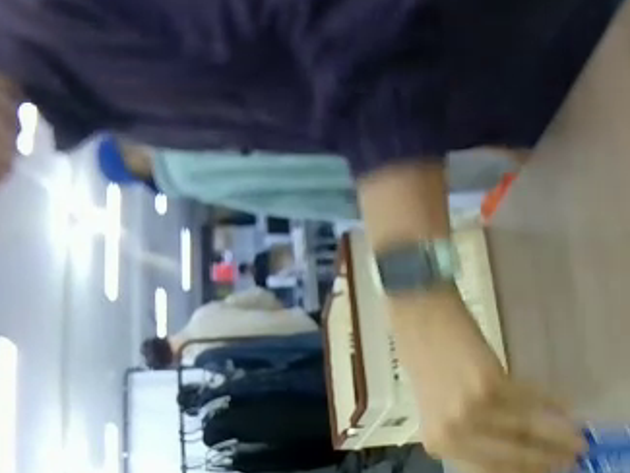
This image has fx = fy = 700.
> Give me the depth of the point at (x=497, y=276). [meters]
about 0.945m
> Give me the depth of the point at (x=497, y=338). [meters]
about 0.905m
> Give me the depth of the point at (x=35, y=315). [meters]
about 3.086m
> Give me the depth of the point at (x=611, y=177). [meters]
about 0.618m
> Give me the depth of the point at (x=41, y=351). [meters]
about 3.076m
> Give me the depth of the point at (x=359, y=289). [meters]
about 0.912m
